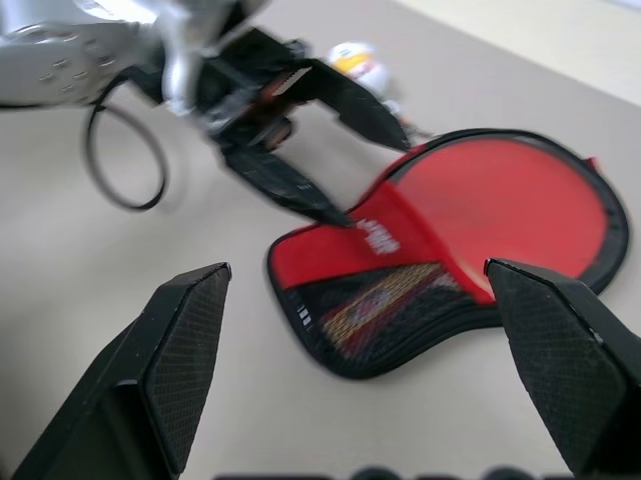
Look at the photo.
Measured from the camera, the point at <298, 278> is 27.0 cm away.
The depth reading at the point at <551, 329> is 7.6 cm.
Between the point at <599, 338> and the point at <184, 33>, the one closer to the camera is the point at <599, 338>.
